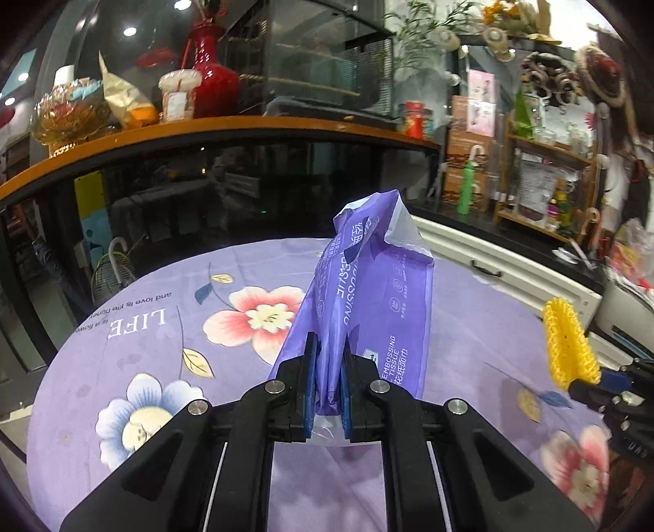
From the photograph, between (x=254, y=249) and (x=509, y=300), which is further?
(x=254, y=249)

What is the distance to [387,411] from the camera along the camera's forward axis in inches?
2.47

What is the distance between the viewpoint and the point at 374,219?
0.133 meters

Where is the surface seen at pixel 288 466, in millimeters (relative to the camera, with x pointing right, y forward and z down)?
(-31, 153, 150)

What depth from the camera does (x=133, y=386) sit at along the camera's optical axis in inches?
7.59

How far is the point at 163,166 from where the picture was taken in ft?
4.206

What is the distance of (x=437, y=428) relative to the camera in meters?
0.060

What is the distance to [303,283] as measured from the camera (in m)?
0.397

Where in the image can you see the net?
(567,343)

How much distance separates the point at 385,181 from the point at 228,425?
1421 millimetres

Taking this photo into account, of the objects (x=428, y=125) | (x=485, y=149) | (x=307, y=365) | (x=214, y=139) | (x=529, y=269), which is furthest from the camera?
(x=428, y=125)

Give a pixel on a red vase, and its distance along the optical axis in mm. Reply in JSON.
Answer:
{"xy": [213, 77], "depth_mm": 518}

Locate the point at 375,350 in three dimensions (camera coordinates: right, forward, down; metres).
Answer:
(0.026, 0.130, 0.041)

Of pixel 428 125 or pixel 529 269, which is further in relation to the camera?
pixel 428 125

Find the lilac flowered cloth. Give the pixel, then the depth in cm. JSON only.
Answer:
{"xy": [164, 311], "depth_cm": 31.1}

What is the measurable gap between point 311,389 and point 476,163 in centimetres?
101.5

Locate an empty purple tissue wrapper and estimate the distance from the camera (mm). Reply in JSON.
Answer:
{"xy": [368, 294], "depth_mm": 143}

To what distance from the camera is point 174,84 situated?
12.98 inches

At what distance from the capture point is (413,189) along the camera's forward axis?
1197 millimetres

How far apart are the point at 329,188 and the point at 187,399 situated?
145.4 cm

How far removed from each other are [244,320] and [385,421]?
28.2 centimetres
